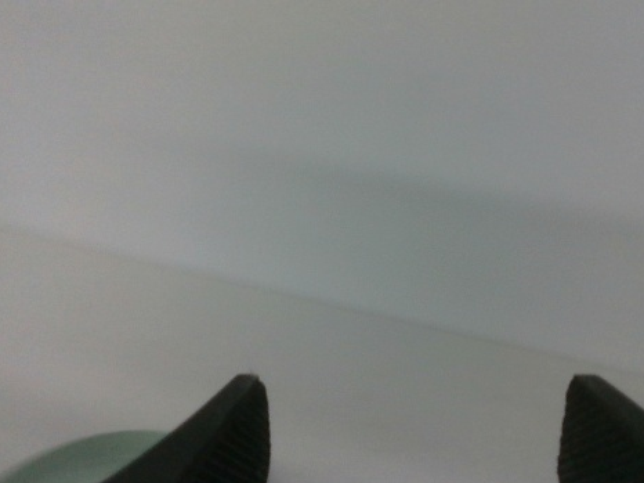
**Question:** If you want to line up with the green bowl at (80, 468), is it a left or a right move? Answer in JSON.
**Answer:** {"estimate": "left"}

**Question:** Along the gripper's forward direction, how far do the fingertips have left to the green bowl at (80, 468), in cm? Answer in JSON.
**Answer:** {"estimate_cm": 28.5}

